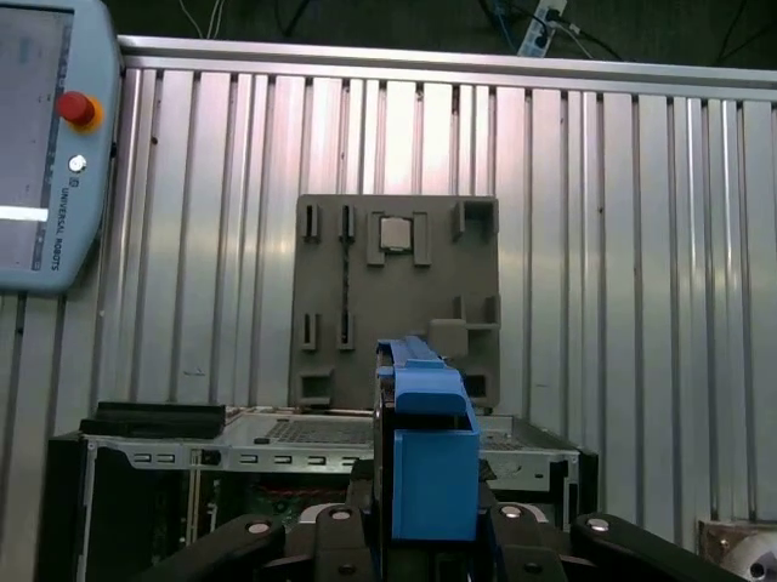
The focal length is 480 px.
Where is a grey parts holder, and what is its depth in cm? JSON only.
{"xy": [386, 266], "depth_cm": 49.2}
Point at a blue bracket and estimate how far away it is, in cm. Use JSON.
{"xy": [435, 461], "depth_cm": 11.4}
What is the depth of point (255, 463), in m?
0.31
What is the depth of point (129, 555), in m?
0.38
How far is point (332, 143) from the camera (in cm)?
51.2
